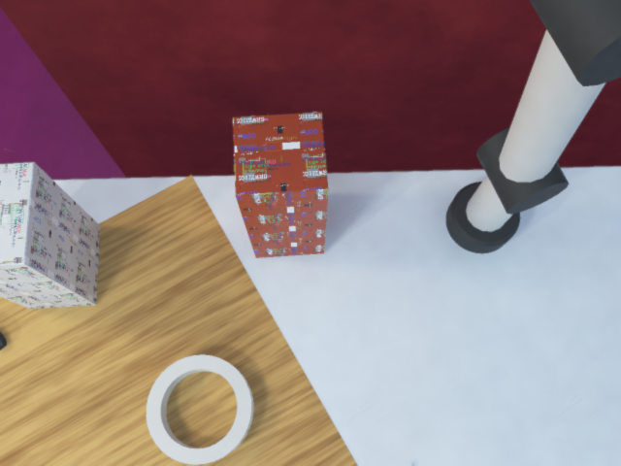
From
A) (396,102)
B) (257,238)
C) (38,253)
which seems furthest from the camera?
(396,102)

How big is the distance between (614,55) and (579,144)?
1005mm

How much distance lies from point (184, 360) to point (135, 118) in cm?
59.8

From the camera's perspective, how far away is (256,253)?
0.652 metres

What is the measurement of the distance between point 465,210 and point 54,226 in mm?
413

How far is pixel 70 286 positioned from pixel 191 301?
5.01 inches

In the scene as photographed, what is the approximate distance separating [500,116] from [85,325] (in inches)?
31.65

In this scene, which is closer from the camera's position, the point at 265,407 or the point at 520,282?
the point at 265,407

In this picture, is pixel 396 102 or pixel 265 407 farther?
pixel 396 102

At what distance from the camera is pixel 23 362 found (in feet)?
2.078

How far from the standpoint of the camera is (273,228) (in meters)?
0.574

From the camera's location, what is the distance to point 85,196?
69.2 cm

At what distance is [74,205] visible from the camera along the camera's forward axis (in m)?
0.604

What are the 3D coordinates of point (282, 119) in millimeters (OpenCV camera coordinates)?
(-23, -96, 510)

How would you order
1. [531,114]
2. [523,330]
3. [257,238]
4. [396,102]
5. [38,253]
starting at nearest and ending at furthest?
[531,114]
[38,253]
[257,238]
[523,330]
[396,102]

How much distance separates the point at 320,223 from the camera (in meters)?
0.570

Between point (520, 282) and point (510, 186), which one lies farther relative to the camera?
point (520, 282)

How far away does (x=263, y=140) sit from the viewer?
50.4 cm

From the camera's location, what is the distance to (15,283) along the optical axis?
547 millimetres

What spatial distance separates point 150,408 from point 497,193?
1.283 ft

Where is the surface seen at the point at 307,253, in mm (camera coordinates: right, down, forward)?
(-4, 23, 665)

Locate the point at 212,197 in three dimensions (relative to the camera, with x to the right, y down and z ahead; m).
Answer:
(-0.112, -0.041, 0.691)

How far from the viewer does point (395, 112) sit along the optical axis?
1.072 metres
